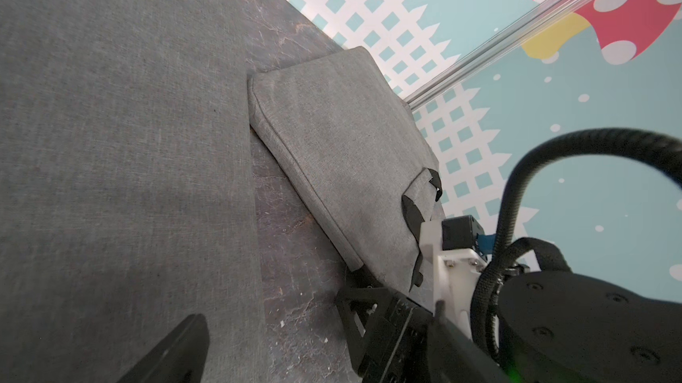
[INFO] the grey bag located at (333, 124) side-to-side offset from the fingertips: right: 2.7 cm
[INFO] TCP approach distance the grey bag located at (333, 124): 28.1 cm
